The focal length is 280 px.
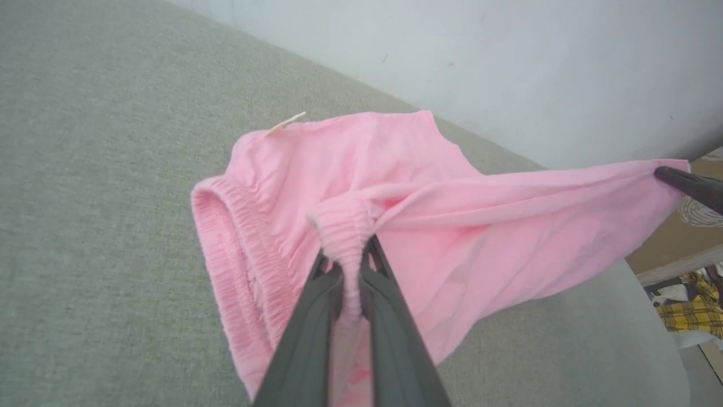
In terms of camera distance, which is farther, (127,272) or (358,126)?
(358,126)

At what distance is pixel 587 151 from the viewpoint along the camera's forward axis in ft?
2.63

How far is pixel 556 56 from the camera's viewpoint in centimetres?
54.9

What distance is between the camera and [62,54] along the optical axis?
18.8 centimetres

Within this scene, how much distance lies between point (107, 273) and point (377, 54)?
51.4 cm

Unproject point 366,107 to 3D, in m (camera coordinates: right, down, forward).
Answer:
(0.009, -0.108, 0.339)

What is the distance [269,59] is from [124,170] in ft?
0.68

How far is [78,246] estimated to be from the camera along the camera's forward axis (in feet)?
0.43

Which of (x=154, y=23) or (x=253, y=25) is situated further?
(x=253, y=25)

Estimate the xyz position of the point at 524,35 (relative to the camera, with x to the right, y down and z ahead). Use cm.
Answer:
(30.5, -29.9, 50.8)

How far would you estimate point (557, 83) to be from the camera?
1.976ft

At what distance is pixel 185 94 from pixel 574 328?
436 mm

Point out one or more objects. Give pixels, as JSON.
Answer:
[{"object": "gathered waistband", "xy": [344, 223]}]

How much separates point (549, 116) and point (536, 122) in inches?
1.25

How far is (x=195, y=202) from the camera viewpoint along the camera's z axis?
0.16m

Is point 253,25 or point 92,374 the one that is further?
point 253,25

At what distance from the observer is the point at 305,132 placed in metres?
0.23

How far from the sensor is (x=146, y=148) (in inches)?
6.87
